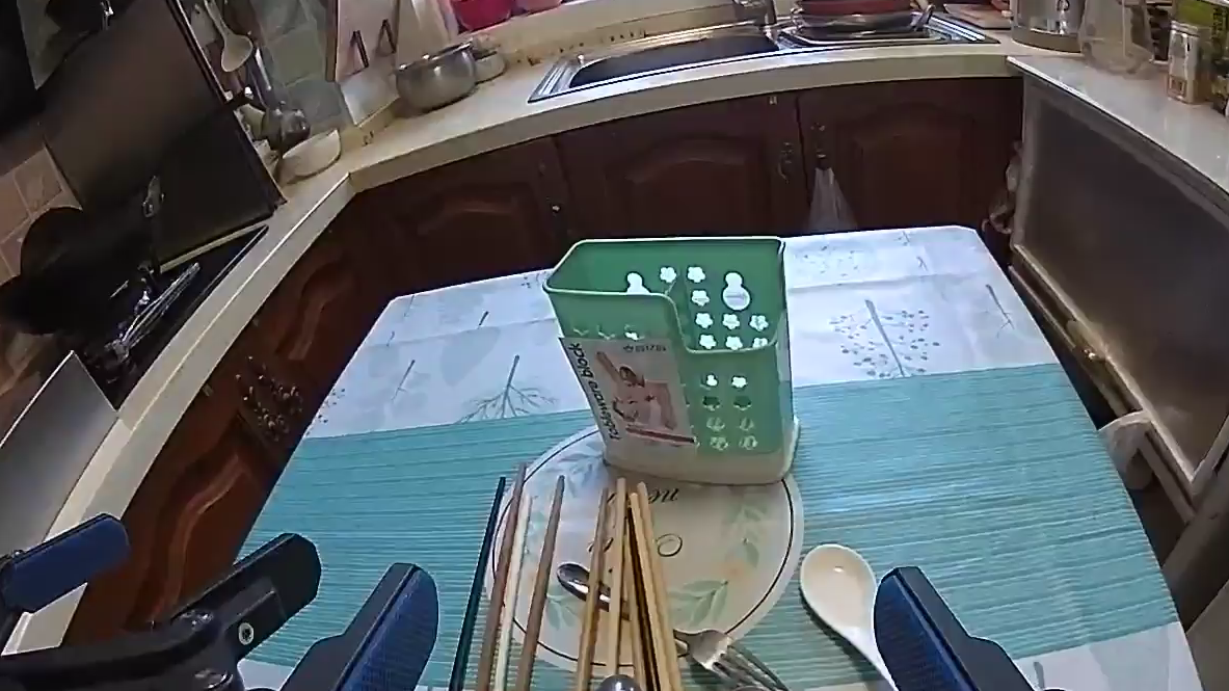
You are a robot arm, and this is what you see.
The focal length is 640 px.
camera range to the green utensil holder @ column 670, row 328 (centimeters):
34.7
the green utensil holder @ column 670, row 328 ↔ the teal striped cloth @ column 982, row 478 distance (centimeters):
22.7
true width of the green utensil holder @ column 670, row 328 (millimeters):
130
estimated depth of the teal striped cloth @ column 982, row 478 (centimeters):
37.9
